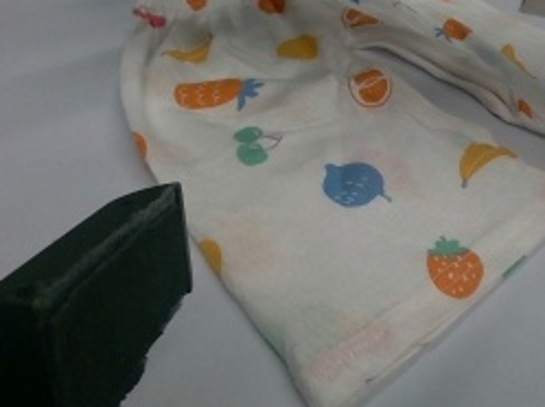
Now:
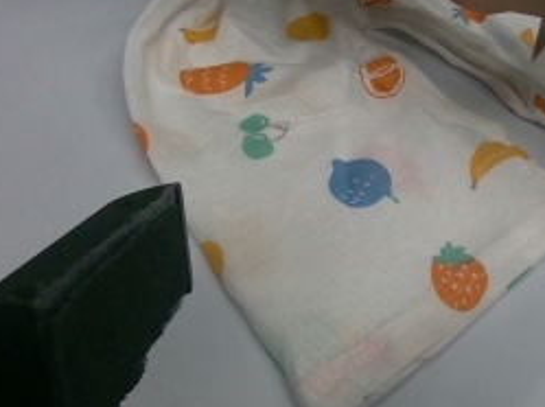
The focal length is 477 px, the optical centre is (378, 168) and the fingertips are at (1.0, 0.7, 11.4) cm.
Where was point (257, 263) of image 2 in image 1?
[255, 260]
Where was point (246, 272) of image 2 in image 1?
[244, 268]
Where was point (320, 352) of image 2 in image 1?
[320, 341]
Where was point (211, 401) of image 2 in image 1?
[212, 393]
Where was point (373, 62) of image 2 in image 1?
[360, 74]
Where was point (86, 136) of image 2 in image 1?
[85, 150]
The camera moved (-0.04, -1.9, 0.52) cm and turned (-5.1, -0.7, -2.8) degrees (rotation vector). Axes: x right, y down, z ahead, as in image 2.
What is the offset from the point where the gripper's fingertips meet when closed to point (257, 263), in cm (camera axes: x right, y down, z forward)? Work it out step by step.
In image 1: (255, 260)
Lens distortion: small
Without the rotation = (255, 260) rotated by (5.1, 0.7, 2.8) degrees = (259, 211)
Shift in y = 211 - 263 = -52 px
Pixels from centre = 211 - 168 = 43 px
Depth = (focal length * move down - pixels from centre * move ahead) / shift = (477 * (-1.9) - 43 * 0.52) / (-52) = (-906.3 - 22.36) / (-52) = -928.66 / (-52) = 17.9 cm
Right of the camera = (x - centre x) * depth / focal length = (257 - 378) * 17.9 / 477 = -4.5 cm
Down from the camera = (y - centre y) * depth / focal length = (263 - 168) * 17.9 / 477 = 3.6 cm
Offset = (right, down, depth) - fingertips = (-4.5, 3.6, 17.9) - (1.0, 0.7, 11.4) = (-5.5, 2.9, 6.5) cm
Between the fingers? no
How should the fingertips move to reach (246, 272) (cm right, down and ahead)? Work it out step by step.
In image 1: (244, 268)
Lens distortion: small
Without the rotation = (244, 268) rotated by (5.1, 0.7, 2.8) degrees = (248, 218)
Shift in y = 218 - 272 = -54 px
Pixels from centre = 218 - 168 = 50 px
Depth = (focal length * move down - pixels from centre * move ahead) / shift = (477 * (-1.9) - 50 * 0.52) / (-54) = (-906.3 - 26) / (-54) = -932.3 / (-54) = 17.3 cm
Right of the camera = (x - centre x) * depth / focal length = (246 - 378) * 17.3 / 477 = -4.8 cm
Down from the camera = (y - centre y) * depth / focal length = (272 - 168) * 17.3 / 477 = 3.8 cm
Offset = (right, down, depth) - fingertips = (-4.8, 3.8, 17.3) - (1.0, 0.7, 11.4) = (-5.8, 3.1, 5.9) cm
Between the fingers? no
